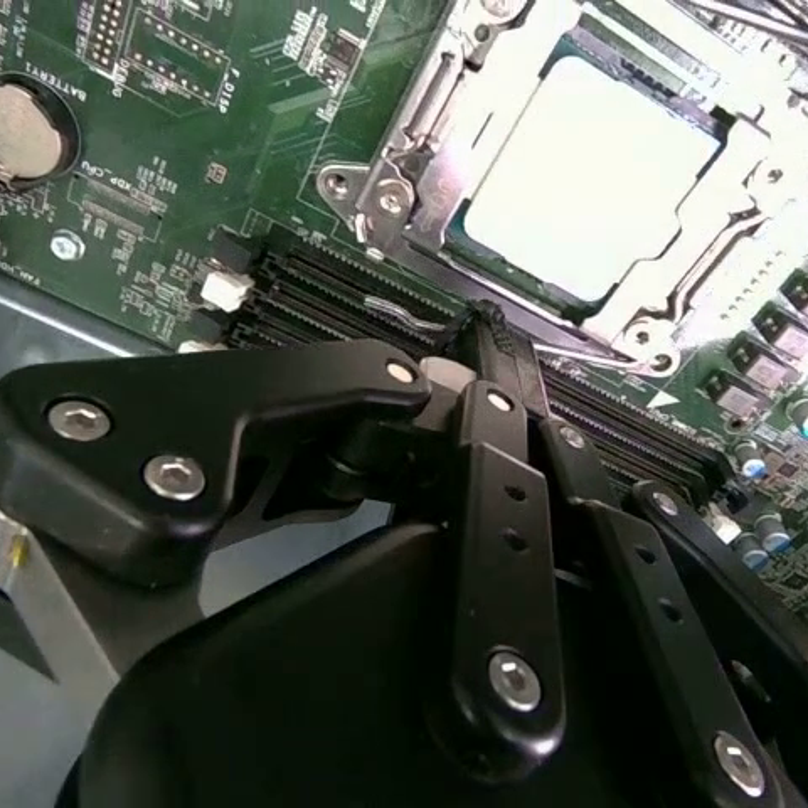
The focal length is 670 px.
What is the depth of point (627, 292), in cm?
16.1
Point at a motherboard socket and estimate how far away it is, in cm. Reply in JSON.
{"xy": [413, 160], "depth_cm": 14.9}
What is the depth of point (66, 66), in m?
0.143
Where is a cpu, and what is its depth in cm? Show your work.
Location: (596, 177)
Edges: (537, 276), (643, 97)
Size in pixels = √((643 - 537)² + (276 - 97)²) = 208 px
Physical size ≈ 4.4 cm
Depth = focal length · physical size / size in pixels = 670 · 4.4 / 208 = 14.2 cm
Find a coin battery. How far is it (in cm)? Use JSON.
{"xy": [22, 128], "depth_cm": 14.4}
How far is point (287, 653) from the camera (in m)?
0.065
